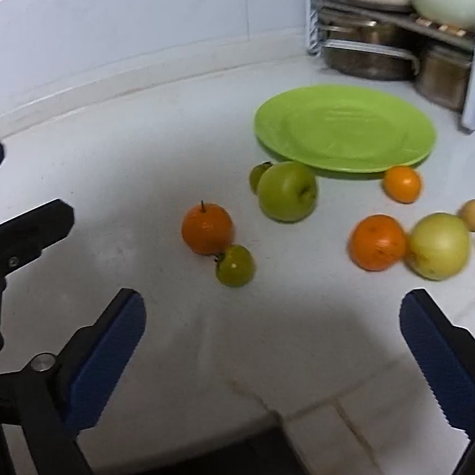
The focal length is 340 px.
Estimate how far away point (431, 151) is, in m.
0.378
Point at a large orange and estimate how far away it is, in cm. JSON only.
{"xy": [379, 243], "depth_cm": 22.9}
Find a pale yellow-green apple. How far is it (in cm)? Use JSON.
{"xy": [439, 247], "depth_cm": 21.4}
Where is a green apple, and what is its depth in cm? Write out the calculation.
Position in the image: (287, 192)
Opposite edges: (287, 161), (287, 223)
Apparent size = 223 − 161 = 62 px
Real size ≈ 5.0 cm
Depth = focal length × real size ÷ apparent size = 340 × 5.0 ÷ 62 = 27.4 cm
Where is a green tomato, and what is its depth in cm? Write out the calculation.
Position in the image: (236, 266)
Opposite edges: (234, 244), (236, 287)
Apparent size = √((236 − 234)² + (287 − 244)²) = 43 px
Real size ≈ 3.1 cm
Depth = focal length × real size ÷ apparent size = 340 × 3.1 ÷ 43 = 24.5 cm
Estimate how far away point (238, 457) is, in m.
0.153
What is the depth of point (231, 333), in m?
0.212
